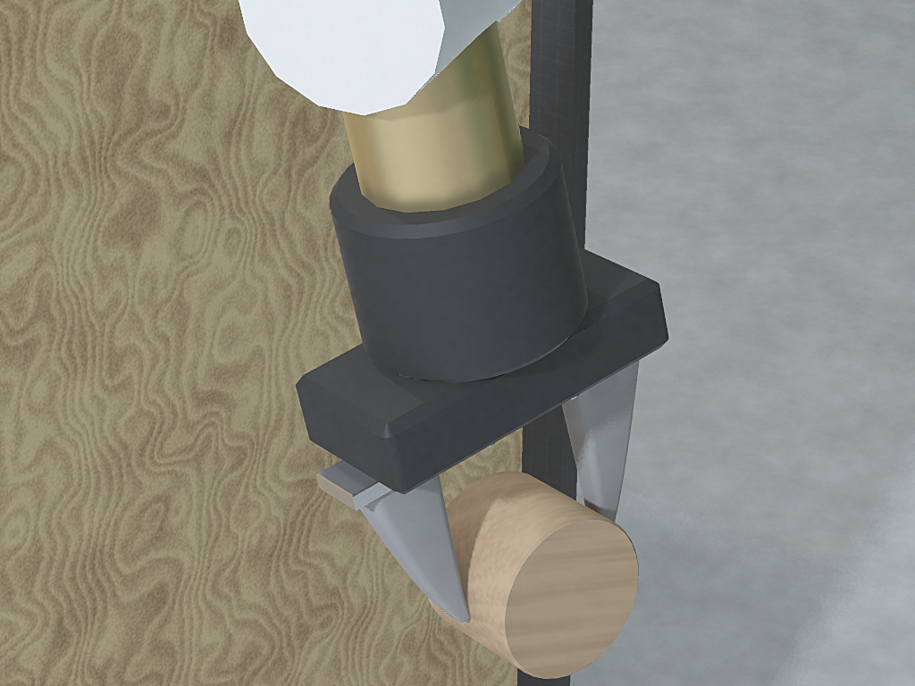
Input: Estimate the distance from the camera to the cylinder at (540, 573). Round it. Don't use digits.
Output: Ninety centimetres
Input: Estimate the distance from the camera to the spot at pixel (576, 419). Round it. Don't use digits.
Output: Ninety-one centimetres
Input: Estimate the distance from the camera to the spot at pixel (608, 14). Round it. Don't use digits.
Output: Three hundred twenty-nine centimetres
